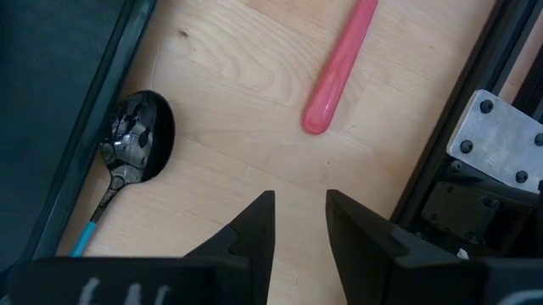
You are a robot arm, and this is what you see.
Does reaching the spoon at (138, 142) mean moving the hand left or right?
left
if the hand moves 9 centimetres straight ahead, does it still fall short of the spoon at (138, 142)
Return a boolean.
false
